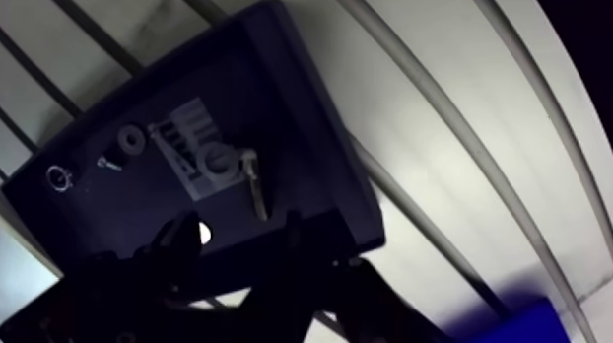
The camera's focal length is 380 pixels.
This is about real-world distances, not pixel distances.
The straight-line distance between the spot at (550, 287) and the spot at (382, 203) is 156 millimetres.
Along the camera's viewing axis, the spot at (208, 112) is 182 millimetres out.
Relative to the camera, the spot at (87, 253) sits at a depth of 232 millimetres.
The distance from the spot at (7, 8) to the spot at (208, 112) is 156 millimetres.
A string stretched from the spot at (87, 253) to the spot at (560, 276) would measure 348 millimetres.
